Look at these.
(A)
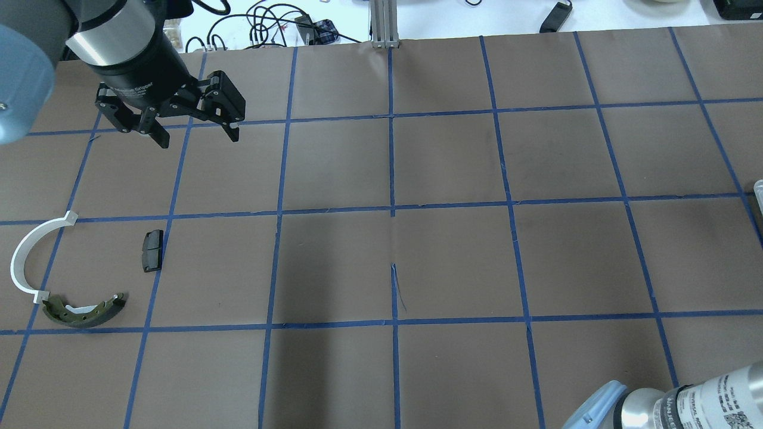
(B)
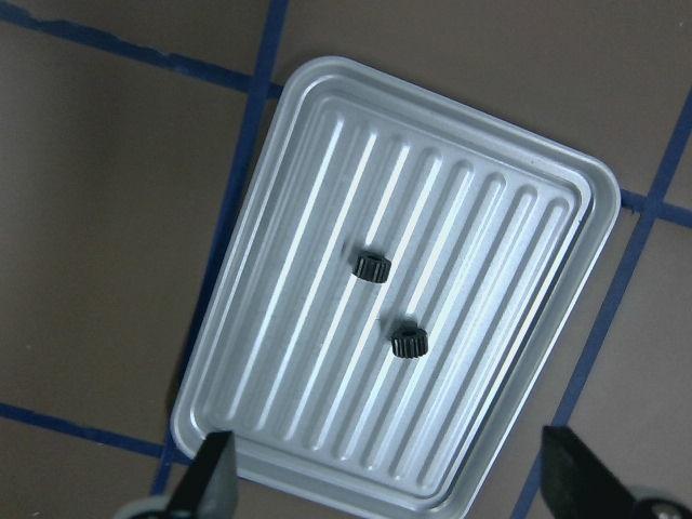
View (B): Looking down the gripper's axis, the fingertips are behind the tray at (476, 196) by 13.9 cm.
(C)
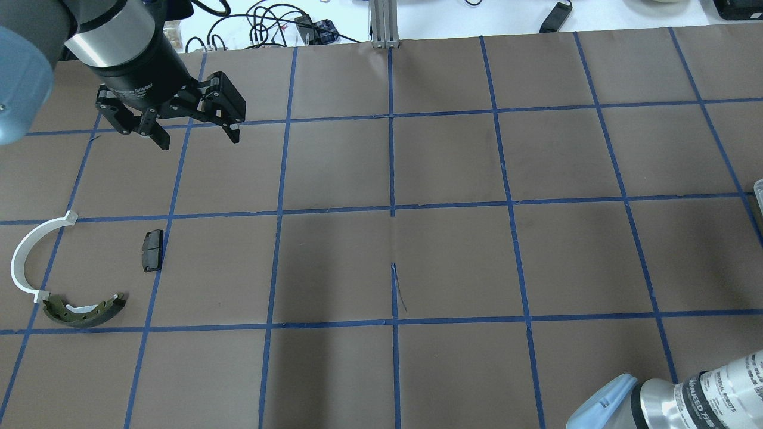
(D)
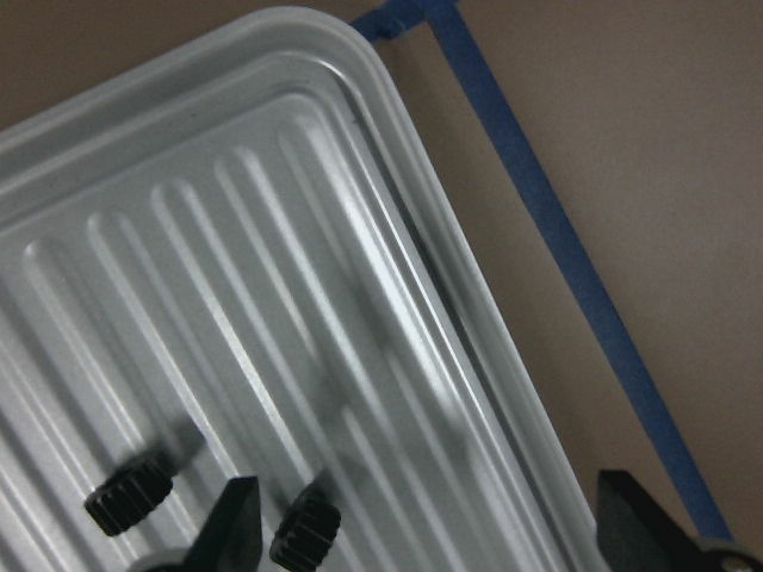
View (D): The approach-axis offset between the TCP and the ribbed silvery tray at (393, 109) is 0.5 cm.
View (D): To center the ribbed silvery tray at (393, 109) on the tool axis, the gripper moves 0.9 cm left and 10.9 cm up.
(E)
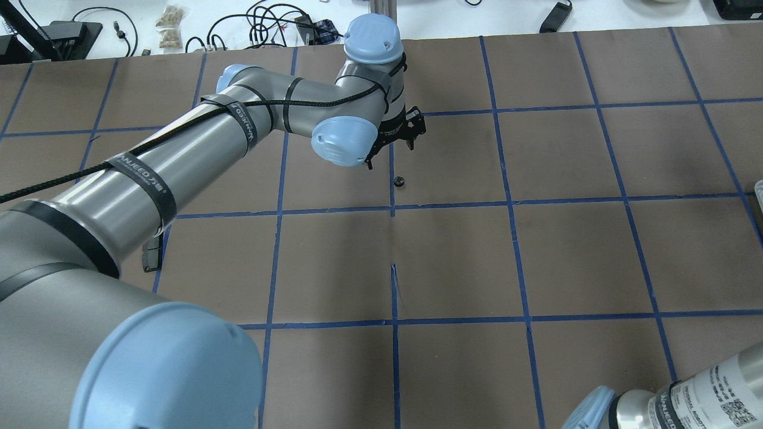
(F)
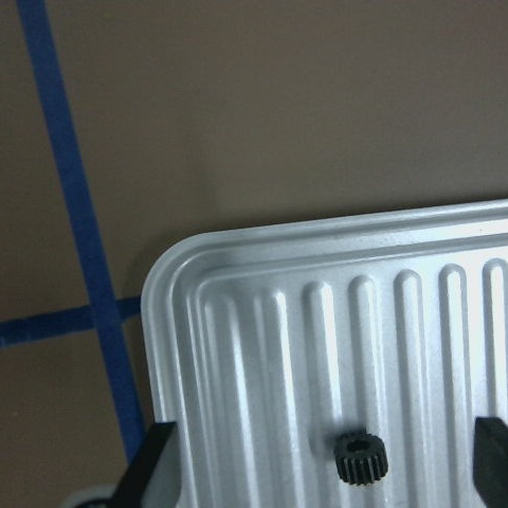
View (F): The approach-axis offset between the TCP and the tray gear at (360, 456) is 3.5 cm.
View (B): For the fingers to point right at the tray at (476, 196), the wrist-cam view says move up.
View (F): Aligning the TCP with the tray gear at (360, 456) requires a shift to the right.
